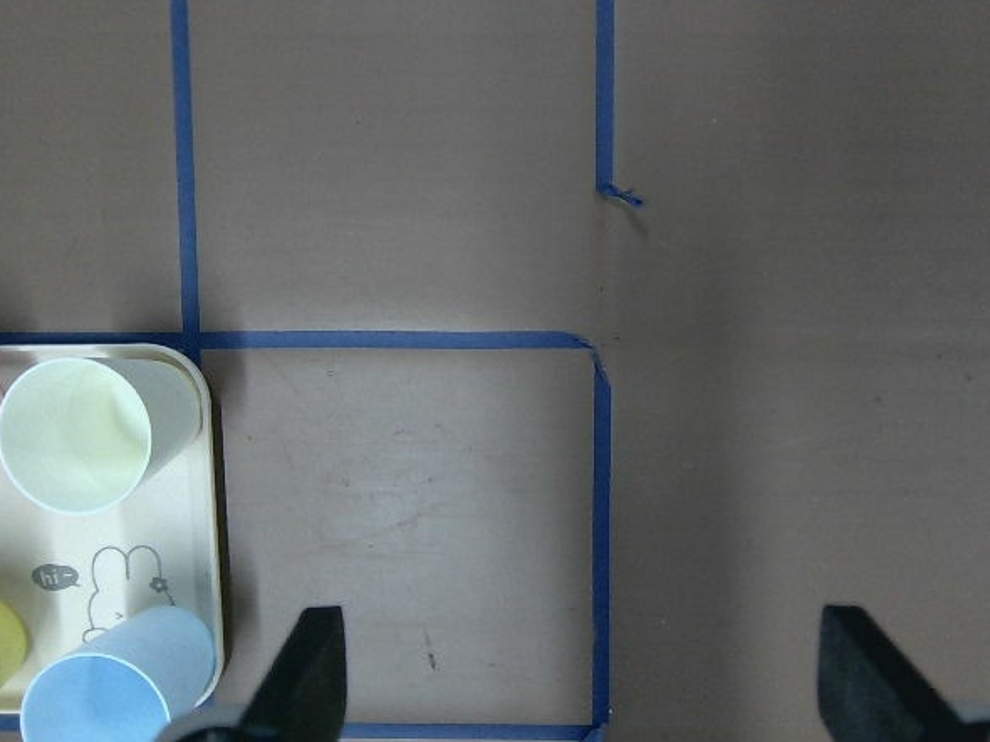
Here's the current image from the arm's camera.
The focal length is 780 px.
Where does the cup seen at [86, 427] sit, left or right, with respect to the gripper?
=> Left
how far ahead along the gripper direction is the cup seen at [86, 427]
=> 27.7 cm
